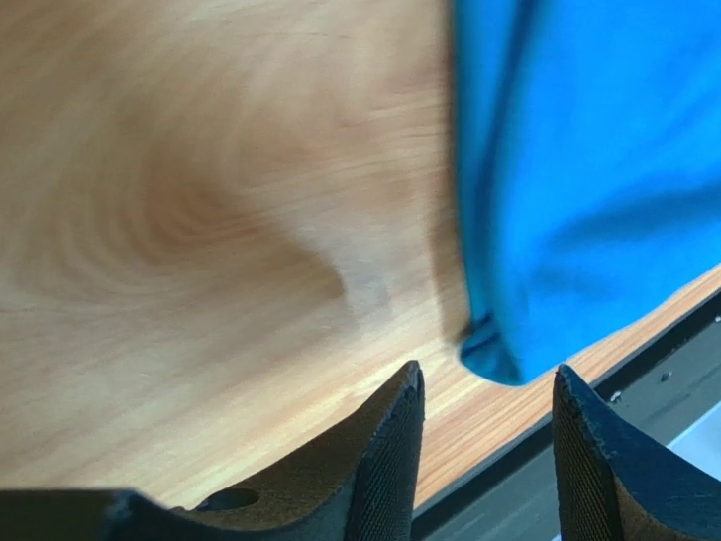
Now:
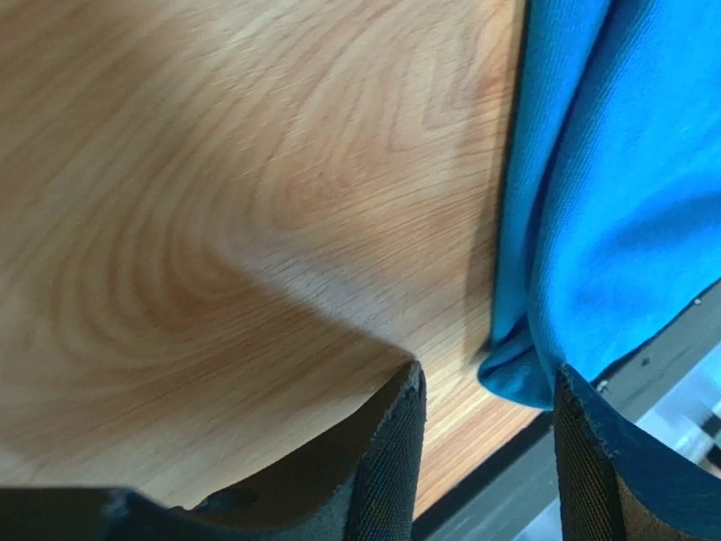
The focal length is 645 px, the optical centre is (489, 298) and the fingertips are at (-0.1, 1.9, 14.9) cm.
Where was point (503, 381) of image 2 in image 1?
[481, 360]
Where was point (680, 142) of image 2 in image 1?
[636, 136]
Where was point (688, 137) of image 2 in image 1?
[645, 132]
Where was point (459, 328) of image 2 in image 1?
[433, 306]
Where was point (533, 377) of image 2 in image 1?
[502, 354]
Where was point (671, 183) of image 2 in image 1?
[631, 177]
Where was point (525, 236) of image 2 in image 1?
[474, 219]
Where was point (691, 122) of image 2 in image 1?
[645, 116]
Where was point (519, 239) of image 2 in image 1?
[470, 222]
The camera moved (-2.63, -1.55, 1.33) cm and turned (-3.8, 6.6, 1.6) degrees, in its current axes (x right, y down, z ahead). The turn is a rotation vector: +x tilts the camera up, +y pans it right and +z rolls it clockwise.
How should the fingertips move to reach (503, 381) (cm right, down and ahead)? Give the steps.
Match in image 1: (481, 360)
Lens distortion: small
Corrected for the turn = (481, 360) rotated by (3.8, -6.6, -1.6) degrees = (408, 319)
Disparity in x = 408 - 503 = -95 px
Pixels from centre = 408 - 489 = -81 px
Depth = (focal length × move right - pixels from centre × move ahead) / disparity = (645 × (-2.63) - (-81) × 1.33) / (-95) = (-1696.35 - (-107.73)) / (-95) = -1588.62 / (-95) = 16.7 cm
Right of the camera = (x - centre x) × depth / focal length = (503 - 489) × 16.7 / 645 = 0.4 cm
Down from the camera = (y - centre y) × depth / focal length = (381 - 298) × 16.7 / 645 = 2.1 cm
Offset = (right, down, depth) - fingertips = (0.4, 2.1, 16.7) - (-0.1, 1.9, 14.9) = (0.5, 0.2, 1.8) cm
Would closing now pinch that exact spot? maybe
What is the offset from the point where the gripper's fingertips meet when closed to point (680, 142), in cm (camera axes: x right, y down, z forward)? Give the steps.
Match in image 1: (636, 136)
Lens distortion: small
Corrected for the turn = (636, 136) rotated by (3.8, -6.6, -1.6) degrees = (556, 90)
Disparity in x = 556 - 680 = -124 px
Pixels from centre = 556 - 489 = 67 px
Depth = (focal length × move right - pixels from centre × move ahead) / disparity = (645 × (-2.63) - 67 × 1.33) / (-124) = (-1696.35 - 89.11) / (-124) = -1785.46 / (-124) = 14.4 cm
Right of the camera = (x - centre x) × depth / focal length = (680 - 489) × 14.4 / 645 = 4.3 cm
Down from the camera = (y - centre y) × depth / focal length = (142 - 298) × 14.4 / 645 = -3.5 cm
Offset = (right, down, depth) - fingertips = (4.3, -3.5, 14.4) - (-0.1, 1.9, 14.9) = (4.4, -5.4, -0.5) cm
Would closing now pinch that exact spot? no
